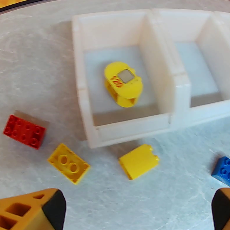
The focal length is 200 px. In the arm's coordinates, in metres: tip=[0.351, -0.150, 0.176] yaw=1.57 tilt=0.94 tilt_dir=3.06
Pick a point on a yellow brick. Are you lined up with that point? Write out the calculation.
Yellow brick: at (139, 162)
Spot straight below the gripper: (110, 191)
Error right in the picture ≈ 0.033 m
Error up in the picture ≈ 0.037 m
Picture right, in the arm's axes = (cos(yaw), sin(yaw)) = (cos(1.57), sin(1.57)) = (0.001, 1.000)
Picture up, in the arm's axes = (-sin(yaw), cos(yaw)) = (-1.000, 0.001)
Move = error right × picture right + error up × picture up = 0.033 × (0.001, 1.000) + 0.037 × (-1.000, 0.001) = (-0.037, 0.033) m
Goal = tip + move = (0.351, -0.150) + (-0.037, 0.033) = (0.314, -0.117) m
Distance to move = √((-0.037)² + 0.033²) = 0.050 m
Lined up (within 0.02 m)? 0.050 ≥ 0.02, so no
